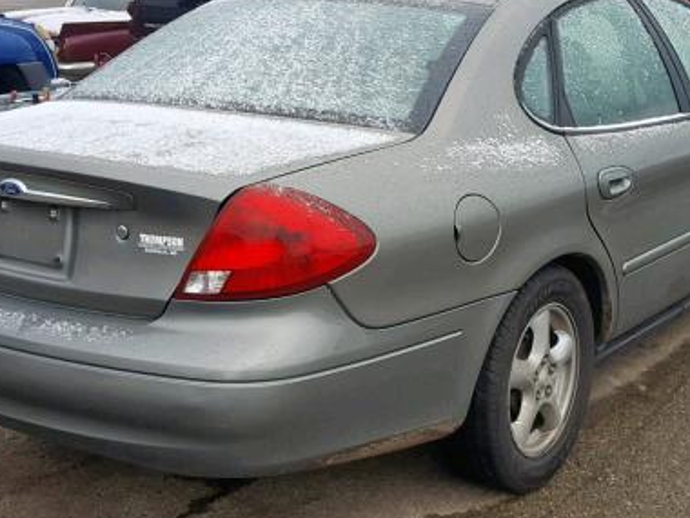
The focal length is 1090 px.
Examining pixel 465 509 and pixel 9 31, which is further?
pixel 9 31

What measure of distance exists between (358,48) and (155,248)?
1.06 meters

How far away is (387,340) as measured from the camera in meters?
2.78

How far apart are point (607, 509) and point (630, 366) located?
48.3 inches

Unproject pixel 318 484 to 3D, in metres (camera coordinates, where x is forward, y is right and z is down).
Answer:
(3.49, -0.08, 0.71)

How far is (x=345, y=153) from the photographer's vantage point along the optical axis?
2.87 m

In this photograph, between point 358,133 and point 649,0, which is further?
point 649,0

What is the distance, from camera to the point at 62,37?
388 inches

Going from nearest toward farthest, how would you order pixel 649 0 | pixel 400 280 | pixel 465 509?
1. pixel 400 280
2. pixel 465 509
3. pixel 649 0

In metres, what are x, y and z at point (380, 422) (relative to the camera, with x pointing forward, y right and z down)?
(2.83, 0.09, 0.42)

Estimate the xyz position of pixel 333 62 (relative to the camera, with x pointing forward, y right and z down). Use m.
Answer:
(3.37, -0.04, -0.61)

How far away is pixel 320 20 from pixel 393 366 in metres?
1.35

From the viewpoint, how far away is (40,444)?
3796mm

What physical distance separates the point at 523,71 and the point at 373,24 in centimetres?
52

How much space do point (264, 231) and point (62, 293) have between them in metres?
0.60

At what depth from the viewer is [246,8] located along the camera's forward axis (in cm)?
389

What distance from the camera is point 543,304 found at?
10.7 ft

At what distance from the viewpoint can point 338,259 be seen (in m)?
2.66

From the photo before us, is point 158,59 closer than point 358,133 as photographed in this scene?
No

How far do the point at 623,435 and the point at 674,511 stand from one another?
0.54 metres

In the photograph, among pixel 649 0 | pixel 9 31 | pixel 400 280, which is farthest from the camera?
pixel 9 31

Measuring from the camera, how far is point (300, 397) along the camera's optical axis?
2629 millimetres

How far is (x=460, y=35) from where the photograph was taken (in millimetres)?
3340
